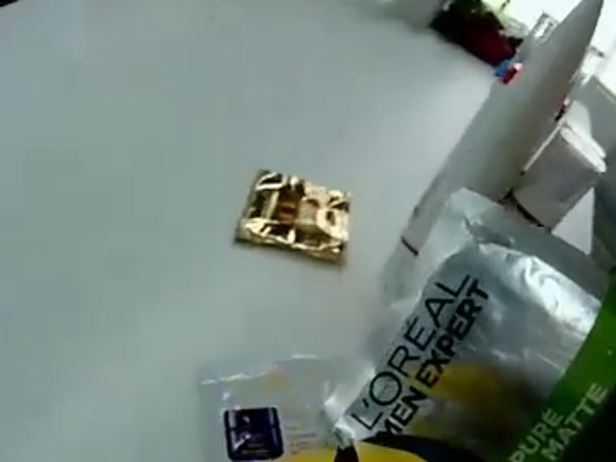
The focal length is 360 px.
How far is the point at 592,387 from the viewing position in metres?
0.074

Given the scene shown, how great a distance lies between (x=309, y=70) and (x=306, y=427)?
361 mm

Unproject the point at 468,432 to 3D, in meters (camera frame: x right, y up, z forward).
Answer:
(0.050, -0.062, 0.092)

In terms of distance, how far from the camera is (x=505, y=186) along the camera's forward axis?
136 millimetres

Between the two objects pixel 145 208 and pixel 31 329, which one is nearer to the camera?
pixel 31 329

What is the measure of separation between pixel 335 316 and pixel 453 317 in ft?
0.249

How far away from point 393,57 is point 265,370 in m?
0.528

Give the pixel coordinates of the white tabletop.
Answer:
[9, 213]

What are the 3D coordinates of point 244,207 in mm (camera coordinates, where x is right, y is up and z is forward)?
(-37, 14, 210)

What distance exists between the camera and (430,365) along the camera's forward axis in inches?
4.19

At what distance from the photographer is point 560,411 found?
0.078 metres

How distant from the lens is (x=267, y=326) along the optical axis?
16.0 centimetres

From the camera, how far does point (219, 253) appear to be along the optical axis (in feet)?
0.600

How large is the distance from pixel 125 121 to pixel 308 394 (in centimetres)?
23.1

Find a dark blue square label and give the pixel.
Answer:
(265, 416)

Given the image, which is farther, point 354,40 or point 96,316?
point 354,40

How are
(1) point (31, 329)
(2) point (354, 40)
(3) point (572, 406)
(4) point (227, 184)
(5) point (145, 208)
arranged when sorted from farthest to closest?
1. (2) point (354, 40)
2. (4) point (227, 184)
3. (5) point (145, 208)
4. (1) point (31, 329)
5. (3) point (572, 406)

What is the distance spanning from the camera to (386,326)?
17.7cm

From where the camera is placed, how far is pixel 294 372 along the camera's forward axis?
14.8cm
